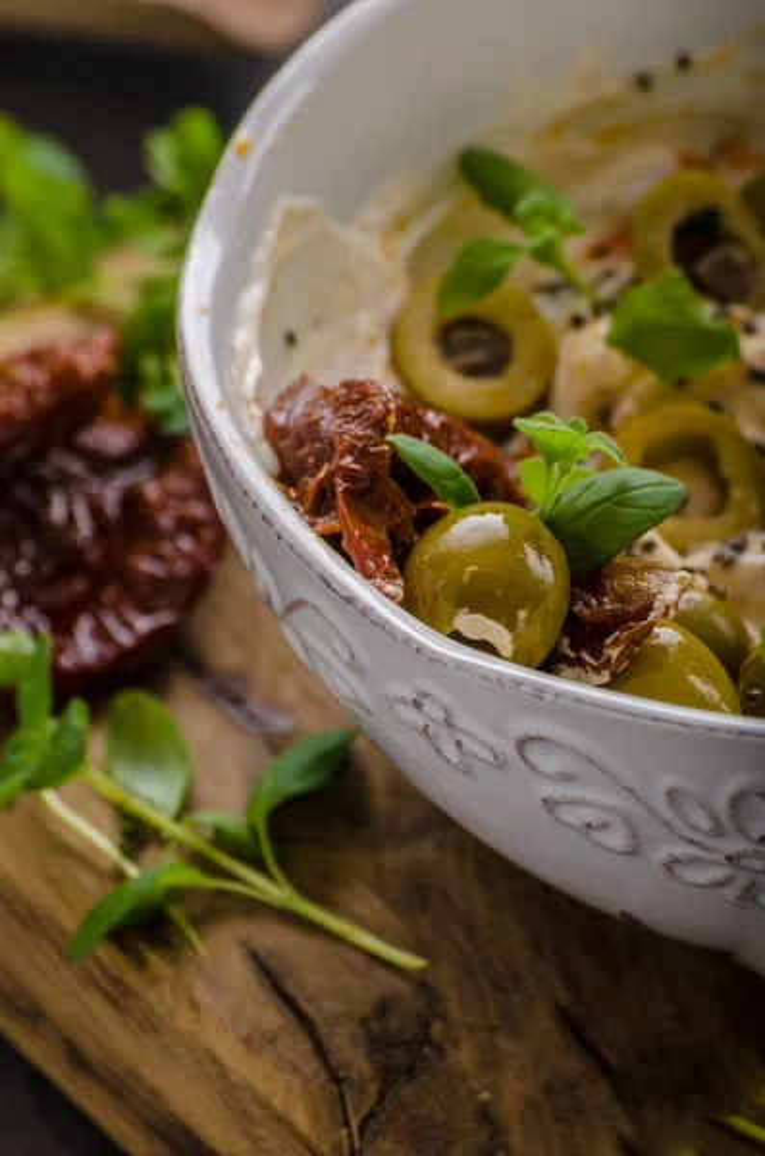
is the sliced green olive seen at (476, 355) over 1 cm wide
yes
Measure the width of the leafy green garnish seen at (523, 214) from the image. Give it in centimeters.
2.1
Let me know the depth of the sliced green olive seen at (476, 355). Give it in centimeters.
32.5
